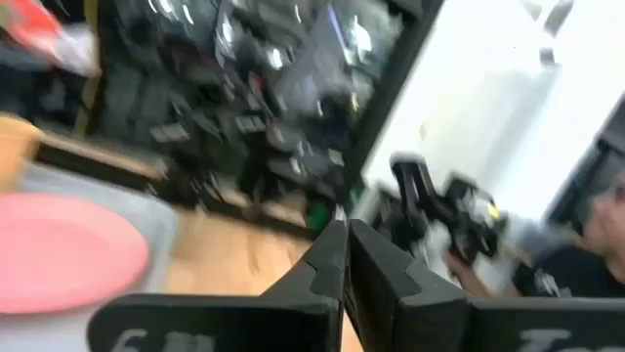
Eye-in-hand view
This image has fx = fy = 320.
From this vantage point, how far off is the surface at (199, 184)?
A. 688 mm B. 270 mm C. 431 mm
Answer: A
From this vantage point, how far off is the surface at (69, 123)?
A. 2120 mm B. 3262 mm
Answer: A
From this vantage point, how far off is the surface at (140, 192)?
A. 4109 mm B. 637 mm C. 1185 mm D. 2207 mm
Answer: B
From this vantage point, how far off is the surface at (84, 15)?
A. 10413 mm B. 2279 mm C. 4871 mm
Answer: B
From this vantage point, how far off is the surface at (287, 168)?
A. 4339 mm B. 1834 mm C. 2821 mm D. 1192 mm
Answer: D
